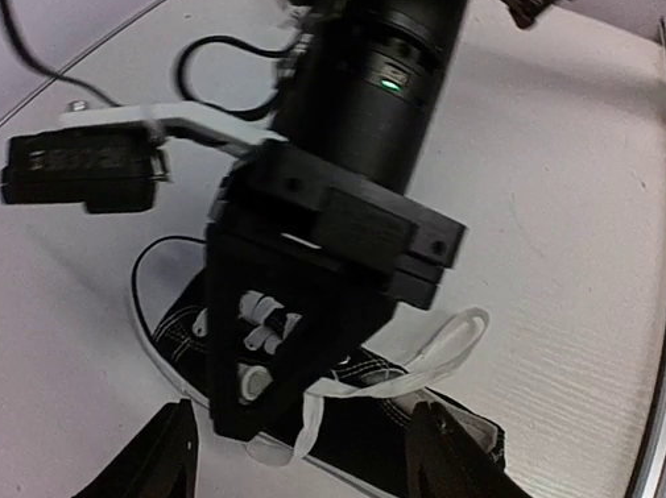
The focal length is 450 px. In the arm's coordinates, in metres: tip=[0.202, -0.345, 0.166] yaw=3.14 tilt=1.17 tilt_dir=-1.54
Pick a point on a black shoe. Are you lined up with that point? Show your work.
Black shoe: pixel (359, 447)
Spot straight below the gripper: (334, 480)
Error right in the image ≈ 0.014 m
Error up in the image ≈ 0.014 m
Image right, in the arm's axes = (cos(yaw), sin(yaw)) = (cos(3.14), sin(3.14)) = (-1.000, 0.002)
Image up, in the arm's axes = (-sin(yaw), cos(yaw)) = (-0.002, -1.000)
Move = error right × image right + error up × image up = 0.014 × (-1.000, 0.002) + 0.014 × (-0.002, -1.000) = (-0.014, -0.014) m
New position = tip + move = (0.202, -0.345) + (-0.014, -0.014) = (0.188, -0.359) m
Distance to move = √((-0.014)² + (-0.014)²) = 0.01980 m
Lined up (within 0.02 m)? 0.01980 < 0.02, so yes
